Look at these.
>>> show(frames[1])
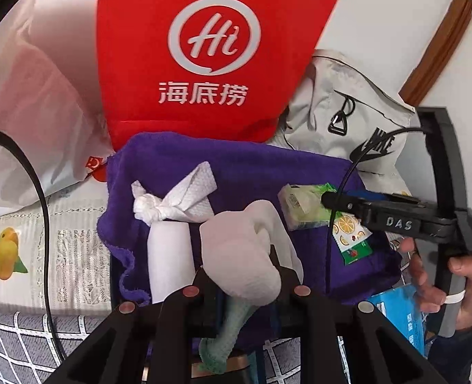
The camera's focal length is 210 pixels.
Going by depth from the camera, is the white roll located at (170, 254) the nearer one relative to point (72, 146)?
yes
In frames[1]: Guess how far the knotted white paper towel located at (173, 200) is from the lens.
approximately 201 mm
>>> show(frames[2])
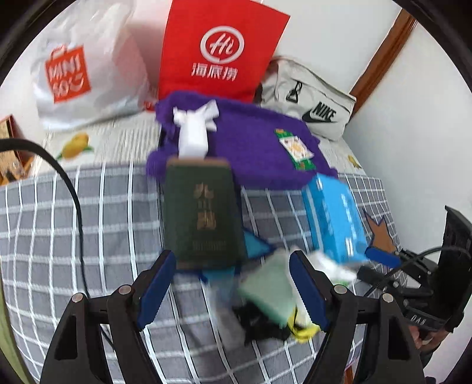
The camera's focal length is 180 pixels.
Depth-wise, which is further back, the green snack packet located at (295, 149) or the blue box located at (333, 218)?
the green snack packet
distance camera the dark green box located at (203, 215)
approximately 172 mm
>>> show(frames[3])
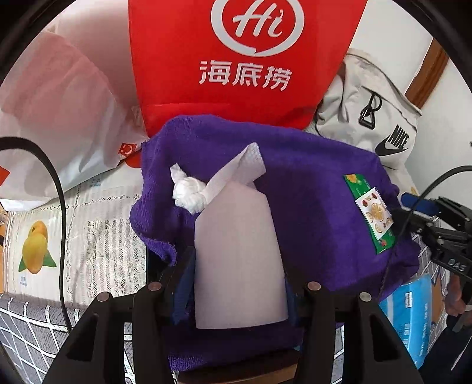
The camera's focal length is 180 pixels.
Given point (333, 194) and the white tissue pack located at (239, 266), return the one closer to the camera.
the white tissue pack located at (239, 266)
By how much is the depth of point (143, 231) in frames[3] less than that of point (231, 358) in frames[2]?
43 mm
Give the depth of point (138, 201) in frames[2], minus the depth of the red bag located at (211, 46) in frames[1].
50 mm
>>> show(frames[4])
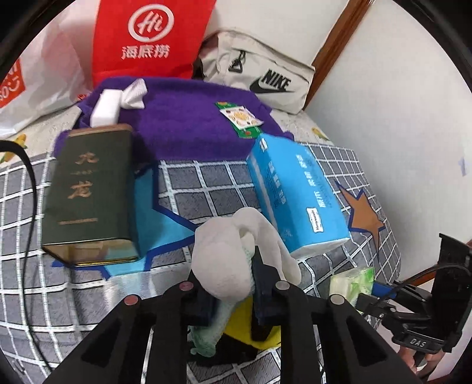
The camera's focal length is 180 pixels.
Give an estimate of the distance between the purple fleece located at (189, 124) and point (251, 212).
approximately 215 mm
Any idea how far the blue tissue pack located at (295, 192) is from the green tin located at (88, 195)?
approximately 185 mm
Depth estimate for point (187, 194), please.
approximately 199 mm
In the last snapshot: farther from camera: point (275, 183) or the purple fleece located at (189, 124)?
the purple fleece located at (189, 124)
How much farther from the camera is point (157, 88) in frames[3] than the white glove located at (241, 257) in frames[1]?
70 mm
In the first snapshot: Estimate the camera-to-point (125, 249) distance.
approximately 146 mm
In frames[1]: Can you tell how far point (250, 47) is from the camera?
approximately 169 mm
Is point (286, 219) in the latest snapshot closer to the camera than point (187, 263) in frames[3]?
no
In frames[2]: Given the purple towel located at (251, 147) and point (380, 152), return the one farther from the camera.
point (380, 152)
